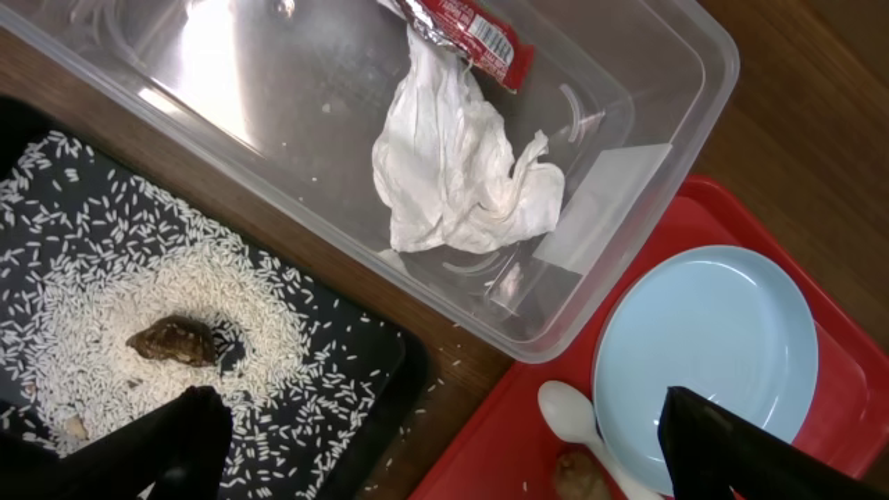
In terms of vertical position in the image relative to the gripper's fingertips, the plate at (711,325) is further up.
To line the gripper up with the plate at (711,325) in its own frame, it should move 7.9 in to the right and 5.0 in down.
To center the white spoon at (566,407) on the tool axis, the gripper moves 3.4 in to the right and 6.5 in down.
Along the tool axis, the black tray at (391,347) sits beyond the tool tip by 6.6 in.
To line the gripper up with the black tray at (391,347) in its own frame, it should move 1.4 in to the left and 4.5 in down.
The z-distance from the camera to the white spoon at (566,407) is 12.5 in.
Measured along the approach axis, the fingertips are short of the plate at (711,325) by 8.2 in.
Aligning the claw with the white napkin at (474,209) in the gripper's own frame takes 0.7 in to the right and 1.0 in down.
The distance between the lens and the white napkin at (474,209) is 10.7 in.
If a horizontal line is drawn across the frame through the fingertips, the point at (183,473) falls below it.
